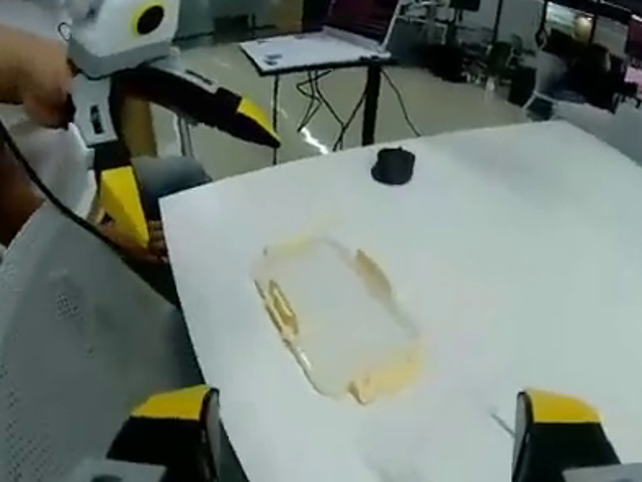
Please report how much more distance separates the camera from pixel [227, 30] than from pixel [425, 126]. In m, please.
1.92
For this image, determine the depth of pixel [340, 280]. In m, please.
0.35
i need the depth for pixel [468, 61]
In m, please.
3.96
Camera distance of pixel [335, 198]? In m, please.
0.47
